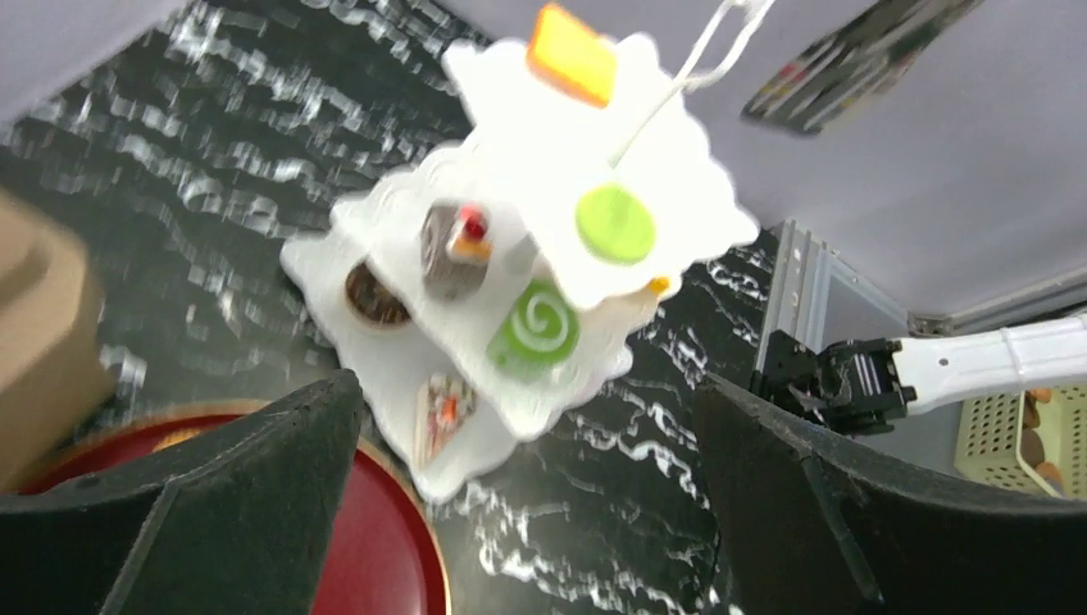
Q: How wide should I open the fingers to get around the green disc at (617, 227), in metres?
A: My estimate is 0.04 metres.
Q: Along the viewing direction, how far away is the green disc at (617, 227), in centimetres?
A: Depth: 28 centimetres.
